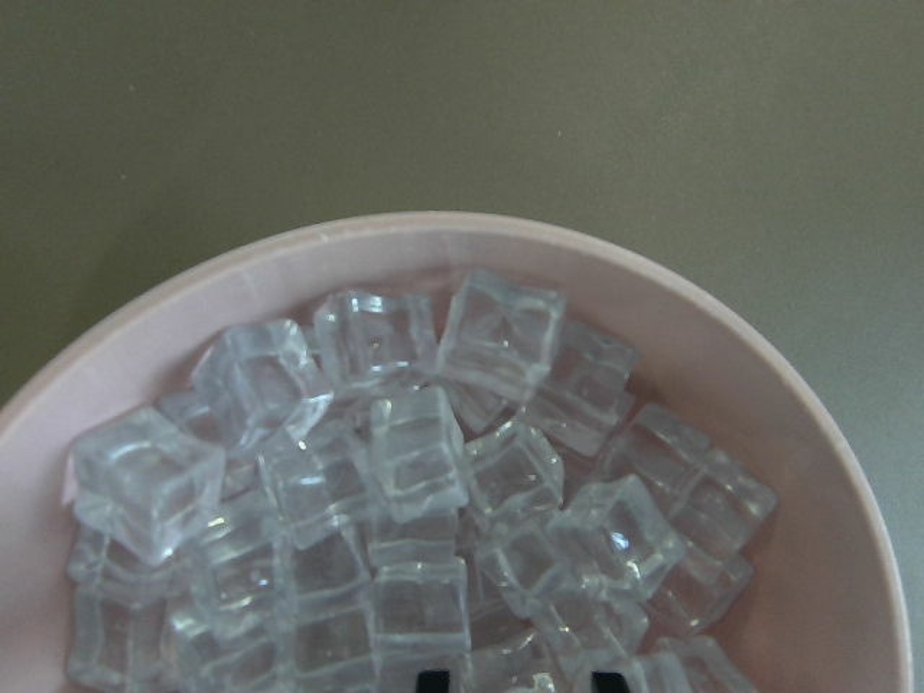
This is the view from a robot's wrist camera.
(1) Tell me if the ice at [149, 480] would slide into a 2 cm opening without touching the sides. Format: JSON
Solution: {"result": false}
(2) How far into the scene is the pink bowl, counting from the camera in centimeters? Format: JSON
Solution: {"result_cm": 16.1}
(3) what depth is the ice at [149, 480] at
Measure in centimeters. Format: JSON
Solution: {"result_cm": 14.1}
